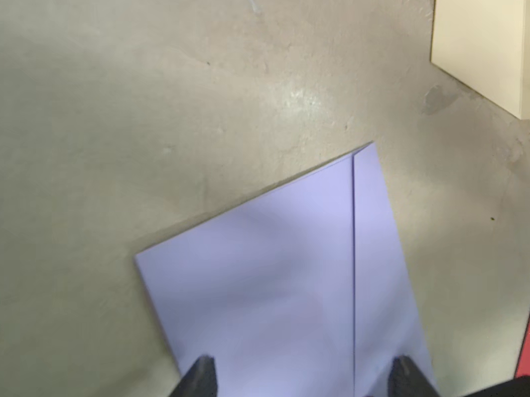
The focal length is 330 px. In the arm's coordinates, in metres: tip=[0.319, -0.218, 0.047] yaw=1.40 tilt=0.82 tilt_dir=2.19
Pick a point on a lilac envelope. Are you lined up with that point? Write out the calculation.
Lilac envelope: at (281, 290)
Where the gripper would land, going straight down: (253, 338)
Gap right in the image ≈ 0.011 m
Gap up in the image ≈ 0.015 m
Image right, in the arm's axes = (cos(yaw), sin(yaw)) = (cos(1.40), sin(1.40)) = (0.170, 0.985)
Image up, in the arm's axes = (-sin(yaw), cos(yaw)) = (-0.985, 0.170)
Move = gap right × image right + gap up × image up = 0.011 × (0.170, 0.985) + 0.015 × (-0.985, 0.170) = (-0.013, 0.013) m
New position = tip + move = (0.319, -0.218) + (-0.013, 0.013) = (0.306, -0.205) m
Distance to move = √((-0.013)² + 0.013²) = 0.018 m
Lined up (within 0.02 m)? 0.018 < 0.02, so yes
